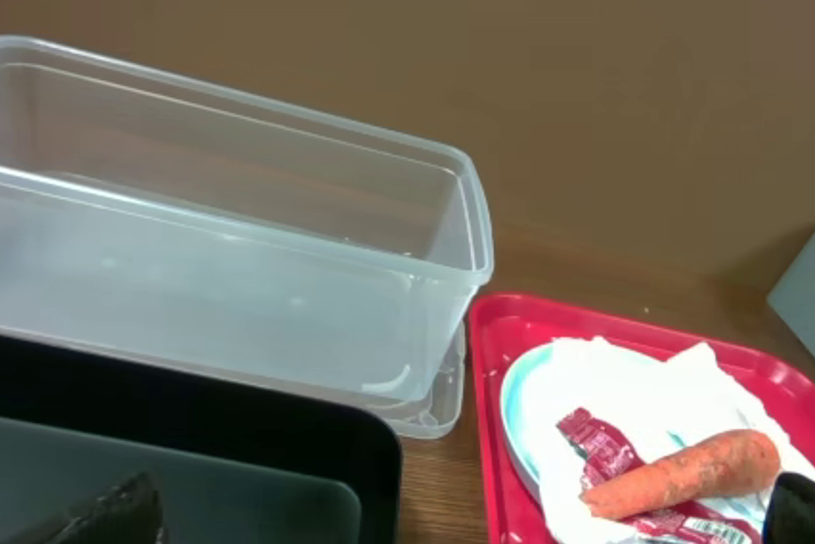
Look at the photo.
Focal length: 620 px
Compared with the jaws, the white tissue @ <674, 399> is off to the right.
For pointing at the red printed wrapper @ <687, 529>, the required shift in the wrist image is down.
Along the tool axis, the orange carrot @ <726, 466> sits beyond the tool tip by 0.196 m.
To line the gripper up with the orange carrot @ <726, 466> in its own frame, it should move 0.144 m right and 0.171 m down.
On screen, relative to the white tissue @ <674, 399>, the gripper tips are lower.
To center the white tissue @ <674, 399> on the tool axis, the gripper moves 0.137 m right and 0.178 m down.
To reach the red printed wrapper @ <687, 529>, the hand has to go right.
